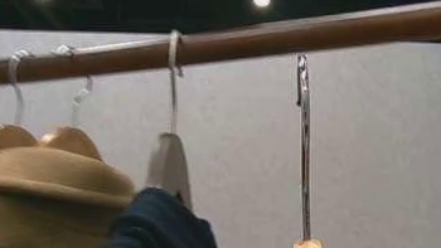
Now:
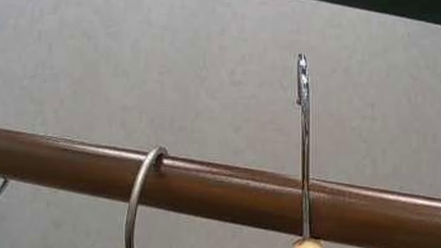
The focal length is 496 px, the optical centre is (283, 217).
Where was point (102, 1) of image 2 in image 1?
hidden
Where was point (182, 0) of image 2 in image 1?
hidden
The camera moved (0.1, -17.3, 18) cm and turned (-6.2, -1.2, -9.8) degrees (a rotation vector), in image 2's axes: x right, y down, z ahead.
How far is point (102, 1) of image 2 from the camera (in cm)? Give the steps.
Same point in image 1: hidden, so can't triangulate
Depth ≈ 166.6 cm
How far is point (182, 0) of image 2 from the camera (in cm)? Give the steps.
Same point in image 1: hidden, so can't triangulate
Depth ≈ 167.5 cm
